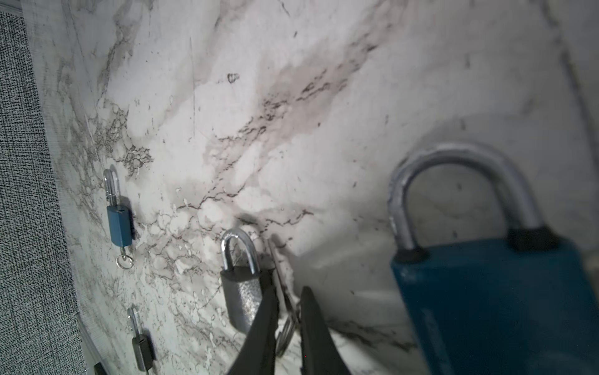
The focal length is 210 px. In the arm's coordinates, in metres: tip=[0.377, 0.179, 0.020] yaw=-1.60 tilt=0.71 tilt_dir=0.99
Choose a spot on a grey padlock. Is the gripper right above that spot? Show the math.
Grey padlock: at (241, 298)
Spot straight below the gripper: (297, 291)
Error right in the picture ~ -0.026 m
Error up in the picture ~ -0.007 m
Picture right, in the arm's axes = (cos(yaw), sin(yaw)) = (cos(-1.60), sin(-1.60)) = (-0.029, -1.000)
Picture up, in the arm's axes = (-sin(yaw), cos(yaw)) = (1.000, -0.029)
Move = error right * picture right + error up * picture up = -0.026 * (-0.029, -1.000) + (-0.007) * (1.000, -0.029) = (-0.006, 0.026) m
Goal = tip + move = (0.377, 0.179) + (-0.006, 0.026) = (0.371, 0.205) m
Length of the move = sqrt((-0.006)**2 + 0.026**2) = 0.027 m
Lined up (within 0.02 m)? 0.027 >= 0.02, so no
